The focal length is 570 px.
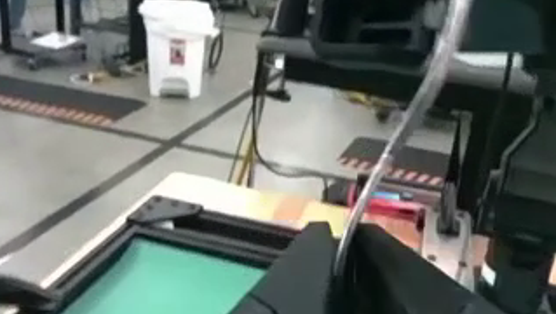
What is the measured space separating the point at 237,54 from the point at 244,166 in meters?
3.91

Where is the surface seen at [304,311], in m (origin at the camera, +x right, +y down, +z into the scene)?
(0.003, 0.019, 0.069)

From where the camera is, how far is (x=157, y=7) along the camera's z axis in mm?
3531

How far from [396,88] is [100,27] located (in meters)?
4.11

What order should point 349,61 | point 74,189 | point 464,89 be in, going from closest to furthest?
point 349,61 < point 464,89 < point 74,189

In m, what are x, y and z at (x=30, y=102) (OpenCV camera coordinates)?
(-1.481, -0.330, 3.405)

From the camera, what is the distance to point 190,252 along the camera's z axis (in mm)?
555

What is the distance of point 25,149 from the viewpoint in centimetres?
281.1

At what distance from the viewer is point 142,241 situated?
0.56m

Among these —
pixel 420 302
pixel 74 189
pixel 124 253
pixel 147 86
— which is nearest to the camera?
pixel 420 302

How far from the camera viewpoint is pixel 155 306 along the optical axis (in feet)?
1.57

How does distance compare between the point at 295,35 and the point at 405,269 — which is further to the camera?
the point at 295,35

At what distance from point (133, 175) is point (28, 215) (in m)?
0.53

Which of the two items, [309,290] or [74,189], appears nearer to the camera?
[309,290]

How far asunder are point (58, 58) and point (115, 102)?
964 millimetres

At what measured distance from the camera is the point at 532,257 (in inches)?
18.78

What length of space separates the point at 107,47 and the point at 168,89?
3.246 feet

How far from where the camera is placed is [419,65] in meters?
0.19

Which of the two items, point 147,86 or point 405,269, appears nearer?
point 405,269

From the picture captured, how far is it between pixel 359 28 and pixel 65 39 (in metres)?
4.46

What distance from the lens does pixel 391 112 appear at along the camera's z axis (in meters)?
3.74

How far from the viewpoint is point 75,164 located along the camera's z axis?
269.9 cm

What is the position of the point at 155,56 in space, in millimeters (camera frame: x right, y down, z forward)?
(-778, -642, 3622)
